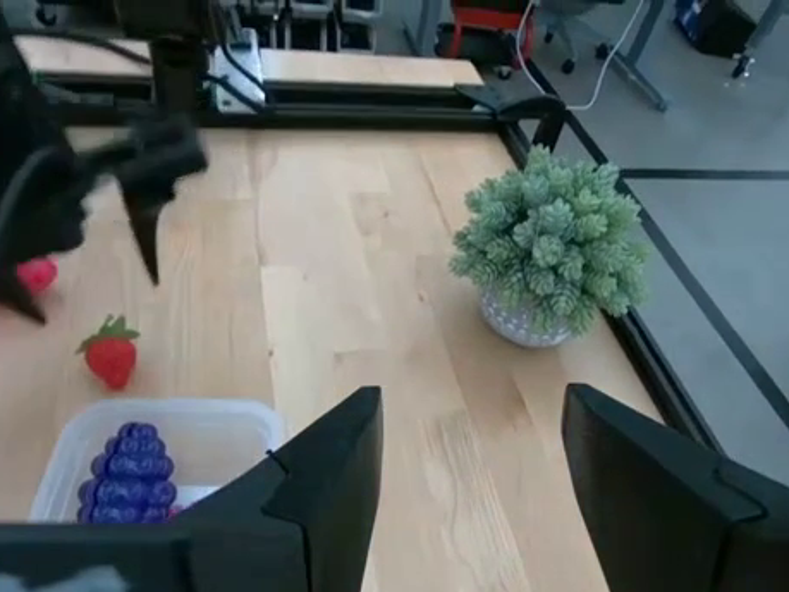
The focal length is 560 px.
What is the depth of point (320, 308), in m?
0.456
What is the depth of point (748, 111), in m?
2.899
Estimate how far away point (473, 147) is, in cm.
65.8
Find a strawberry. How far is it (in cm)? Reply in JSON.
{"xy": [109, 350], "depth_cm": 36.8}
